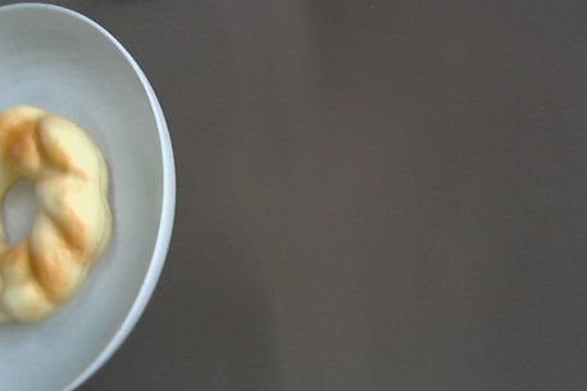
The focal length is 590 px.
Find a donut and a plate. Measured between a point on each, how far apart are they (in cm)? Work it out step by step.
Donut: at (4, 282), depth ≈ 24.6 cm
Plate: at (41, 55), depth ≈ 26.4 cm
Gap across the image ≈ 9.9 cm
Depth gap = 26.4 − 24.6 = 1.8 cm
Straight-line distance = √(gap across the image² + depth gap²) = √(9.9² + 1.8²) = 10.1 cm
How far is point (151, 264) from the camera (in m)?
0.229
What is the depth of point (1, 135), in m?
0.253
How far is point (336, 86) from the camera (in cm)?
39.1
